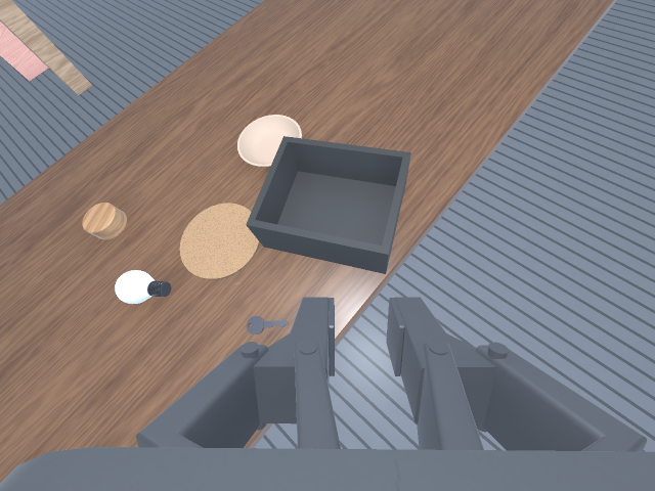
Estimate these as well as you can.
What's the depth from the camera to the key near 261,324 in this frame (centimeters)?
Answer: Maybe 31.9 cm.
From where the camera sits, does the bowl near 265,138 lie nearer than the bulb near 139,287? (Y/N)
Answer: N.
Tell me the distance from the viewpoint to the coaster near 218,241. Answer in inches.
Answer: Estimated at 14.4 in.
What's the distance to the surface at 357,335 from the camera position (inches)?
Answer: Its depth is about 39.4 in.
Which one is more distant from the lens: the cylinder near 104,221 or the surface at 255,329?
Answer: The farther one is the cylinder near 104,221.
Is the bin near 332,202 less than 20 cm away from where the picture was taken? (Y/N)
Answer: N.
